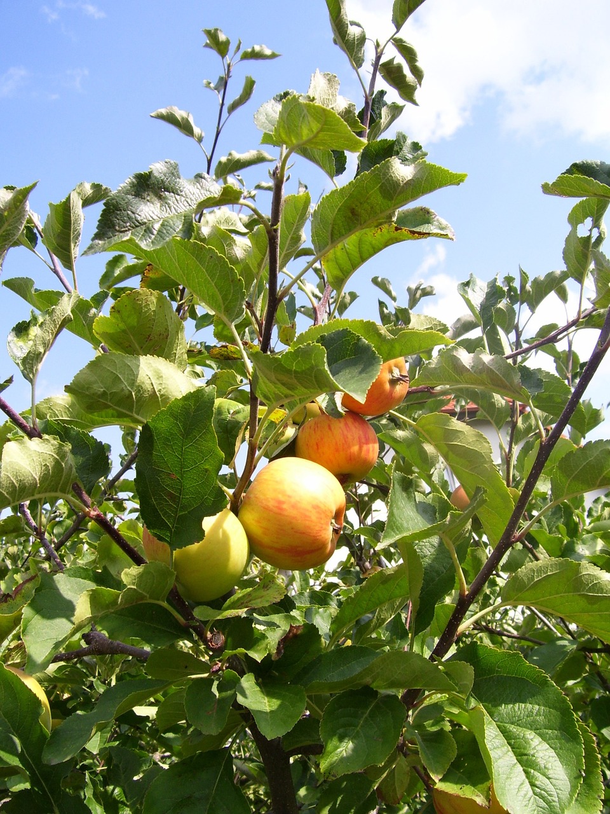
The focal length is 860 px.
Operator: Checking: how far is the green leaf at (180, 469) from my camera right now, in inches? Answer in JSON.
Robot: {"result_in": 20.6}
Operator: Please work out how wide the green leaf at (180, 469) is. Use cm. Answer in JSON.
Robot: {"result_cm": 4.9}
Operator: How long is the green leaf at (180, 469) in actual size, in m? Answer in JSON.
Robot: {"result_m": 0.093}
